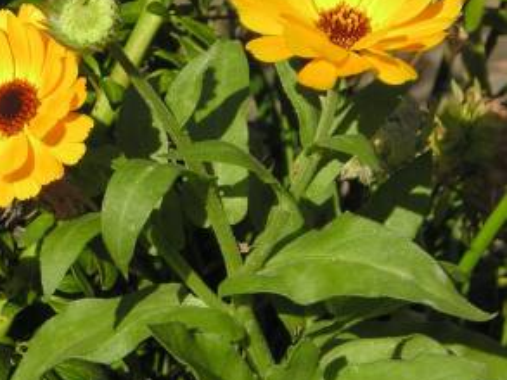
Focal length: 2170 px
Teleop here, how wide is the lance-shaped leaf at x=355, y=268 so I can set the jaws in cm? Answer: 2.0 centimeters.
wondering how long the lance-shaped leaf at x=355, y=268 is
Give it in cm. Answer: 6.5 centimeters.
